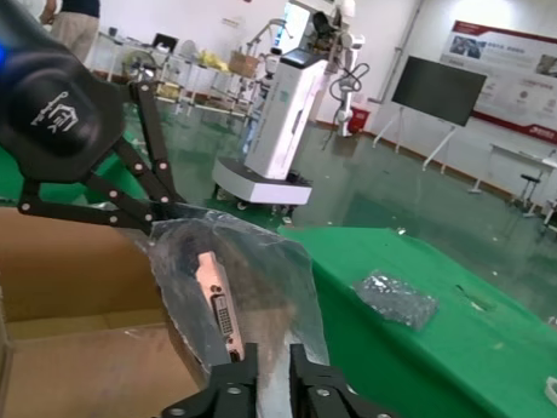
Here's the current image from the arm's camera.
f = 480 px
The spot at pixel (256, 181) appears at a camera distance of 3.29 meters.
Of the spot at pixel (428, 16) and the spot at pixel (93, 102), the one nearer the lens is the spot at pixel (93, 102).
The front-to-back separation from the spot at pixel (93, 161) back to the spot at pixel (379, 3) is 6.99 meters.
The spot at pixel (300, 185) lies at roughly 3.51 meters from the camera.
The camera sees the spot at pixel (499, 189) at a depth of 7.05 meters.
